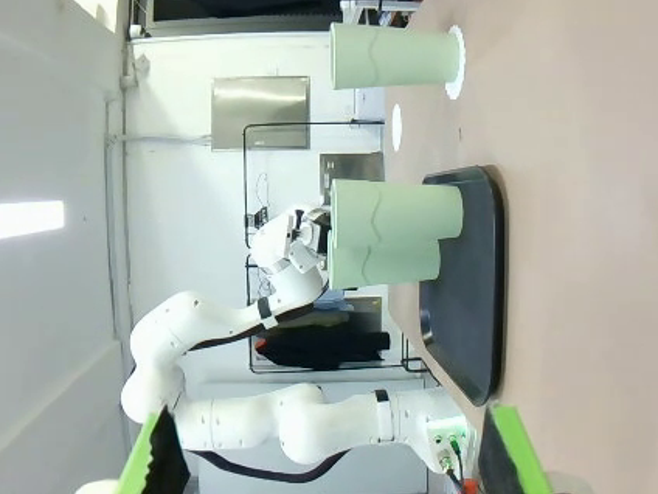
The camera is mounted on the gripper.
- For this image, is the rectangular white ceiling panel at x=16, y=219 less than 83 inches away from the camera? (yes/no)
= No.
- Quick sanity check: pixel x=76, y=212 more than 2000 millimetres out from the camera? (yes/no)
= Yes.
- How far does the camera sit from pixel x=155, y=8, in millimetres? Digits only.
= 4191
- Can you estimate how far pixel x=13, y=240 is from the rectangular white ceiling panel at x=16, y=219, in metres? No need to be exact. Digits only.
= 0.12
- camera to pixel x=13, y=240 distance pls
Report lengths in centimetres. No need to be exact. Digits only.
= 267
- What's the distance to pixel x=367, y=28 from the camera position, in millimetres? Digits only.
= 655
